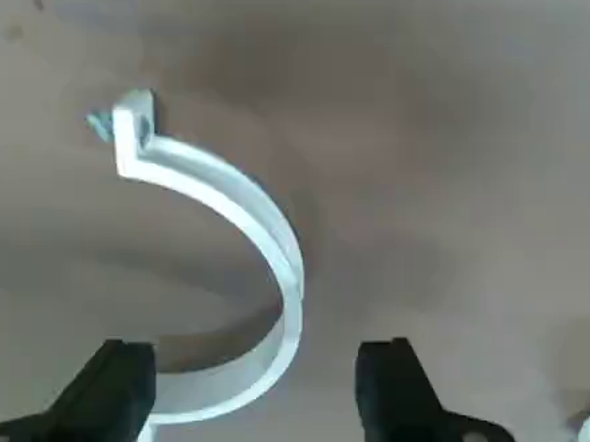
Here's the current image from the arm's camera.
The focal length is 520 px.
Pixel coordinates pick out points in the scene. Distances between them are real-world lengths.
**Length of the straight line joining the point at (213, 161) and the point at (73, 343)?**
111 mm

**Length of the straight line joining the point at (546, 406) and the smaller drain pipe clamp seen at (290, 280)?**
139 mm

**Depth of the smaller drain pipe clamp seen at (290, 280) from the viewer?**
177 mm

**Does the point at (213, 161) or the point at (227, 269) sit farther from the camera?**
the point at (227, 269)

**Say the depth of the point at (546, 406).**
232 mm

**How far is it from the point at (24, 58) over to the point at (227, 269)?**
100 mm

**What distance is there between the point at (508, 277) and the point at (432, 177)?**
54 mm

